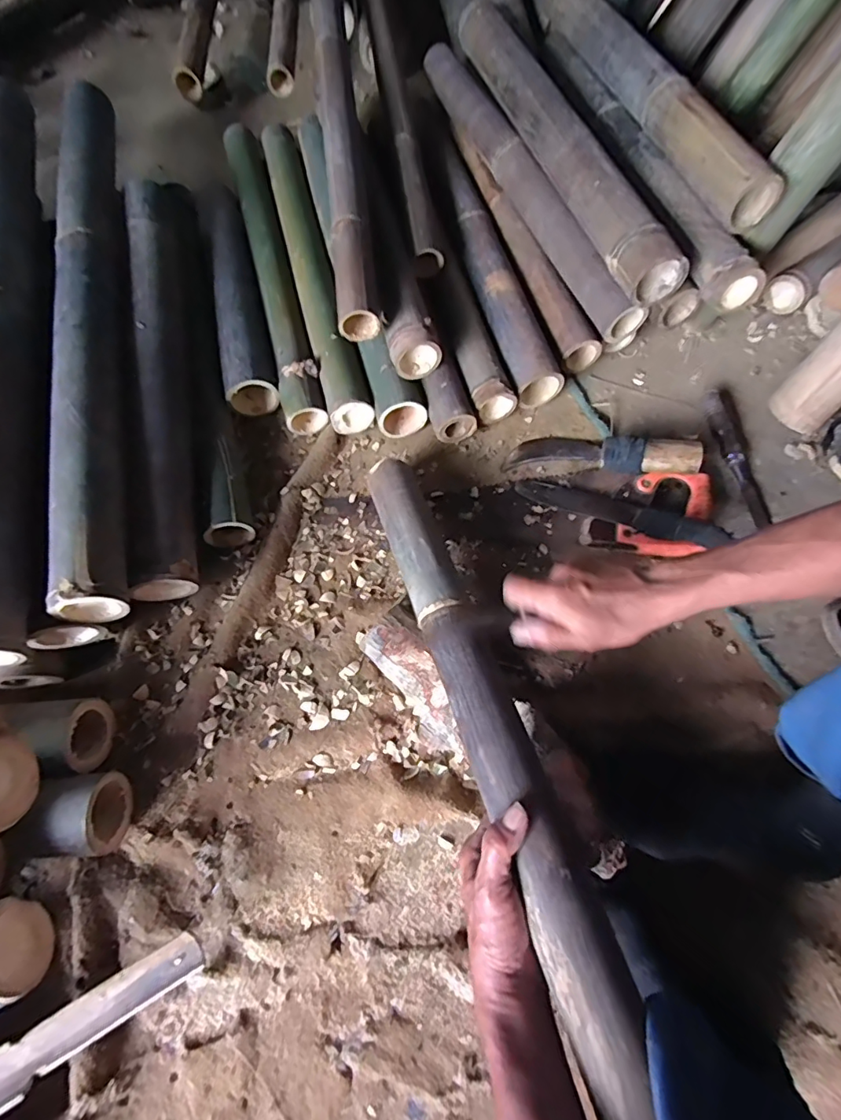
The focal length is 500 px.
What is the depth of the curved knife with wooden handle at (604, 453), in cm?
65.9
